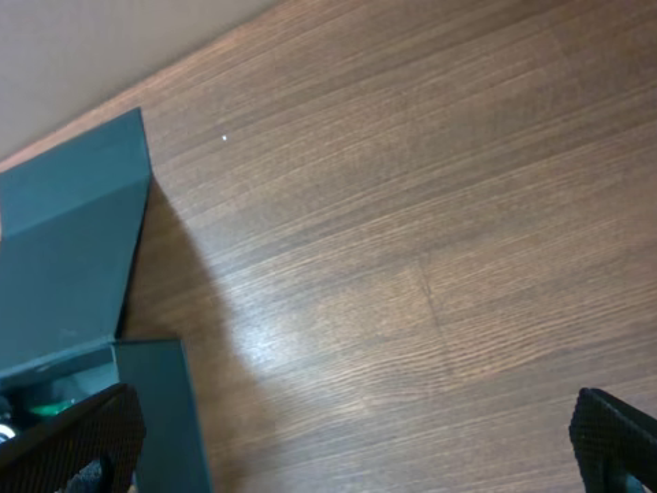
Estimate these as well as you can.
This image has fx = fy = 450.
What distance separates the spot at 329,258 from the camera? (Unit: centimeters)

Estimated at 38.1 centimeters.

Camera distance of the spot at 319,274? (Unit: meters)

Maybe 0.382 meters.

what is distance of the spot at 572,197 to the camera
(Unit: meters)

About 0.324 meters from the camera.

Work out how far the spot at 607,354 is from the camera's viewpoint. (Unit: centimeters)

Depth: 30.2 centimeters.

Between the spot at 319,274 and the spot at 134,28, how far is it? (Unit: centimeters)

28.6 centimeters

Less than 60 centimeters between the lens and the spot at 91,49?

yes

